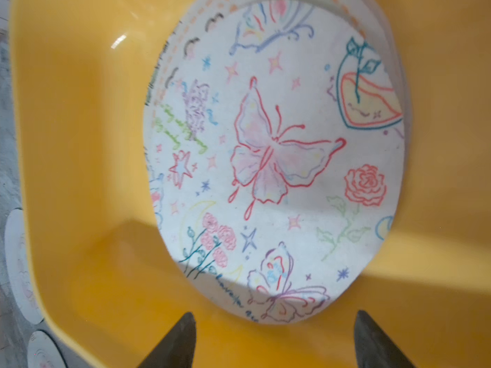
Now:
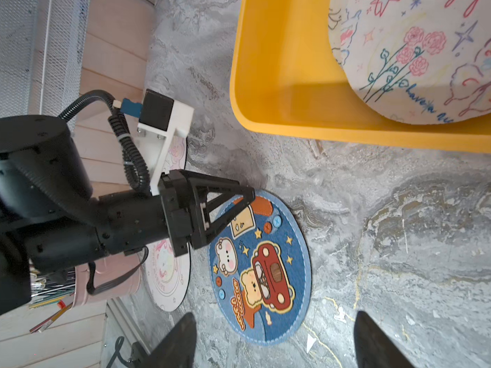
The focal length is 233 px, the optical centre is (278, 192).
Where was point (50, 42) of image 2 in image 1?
out of view
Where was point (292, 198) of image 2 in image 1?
hidden
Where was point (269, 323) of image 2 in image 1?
out of view
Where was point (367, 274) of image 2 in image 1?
out of view
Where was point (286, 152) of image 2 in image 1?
hidden
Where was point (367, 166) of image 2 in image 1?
hidden
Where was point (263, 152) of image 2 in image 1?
hidden
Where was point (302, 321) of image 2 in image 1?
out of view
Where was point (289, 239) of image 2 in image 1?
out of view
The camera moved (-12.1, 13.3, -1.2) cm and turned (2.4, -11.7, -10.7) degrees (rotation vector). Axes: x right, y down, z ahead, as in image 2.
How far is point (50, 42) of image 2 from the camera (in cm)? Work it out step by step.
Match in image 1: out of view, so can't triangulate
Depth: about 43.0 cm
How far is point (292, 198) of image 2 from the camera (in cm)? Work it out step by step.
Match in image 1: hidden, so can't triangulate
Depth: about 27.4 cm
